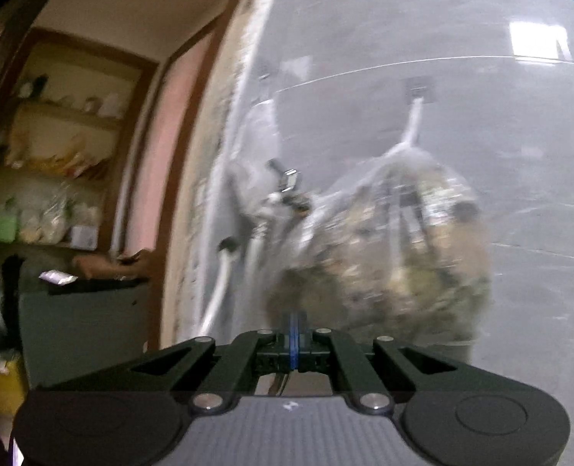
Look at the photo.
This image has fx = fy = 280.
Input: How far does point (96,171) sit from point (129,209)?
1) 0.20 metres 2) 0.35 metres 3) 0.11 metres
Output: 2
Input: What's the difference between how far point (129,209) is and how far point (366,376) is from the camera?
1) 2.43 metres 2) 1.31 metres 3) 8.28 metres 4) 4.48 metres
Output: 2
Input: Tell me how far it is between point (91,71) and point (291,350).
1) 0.68 metres 2) 1.16 metres 3) 3.37 metres 4) 1.98 metres
Output: 4
Input: Can you tell how far point (96,171) is from the camera?
1) 2.82 metres 2) 1.97 metres 3) 1.37 metres
Output: 3
Input: More than 3 metres between the camera and point (109,91)?
1) No 2) Yes
Output: 1
Input: I need the actual distance from point (109,91) to point (366,376), not the on-screen one.
1) 0.46 metres 2) 1.92 metres 3) 0.94 metres
Output: 2
Input: the depth at point (91,71)?
1) 0.65 metres 2) 1.25 metres
Output: 2
